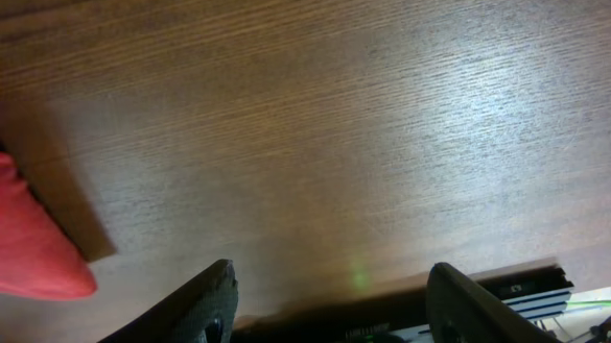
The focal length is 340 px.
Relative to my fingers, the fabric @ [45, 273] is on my left.
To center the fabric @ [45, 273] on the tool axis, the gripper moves 0.19 m left and 0.10 m down.
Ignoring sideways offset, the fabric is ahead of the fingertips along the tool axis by 0.10 m.
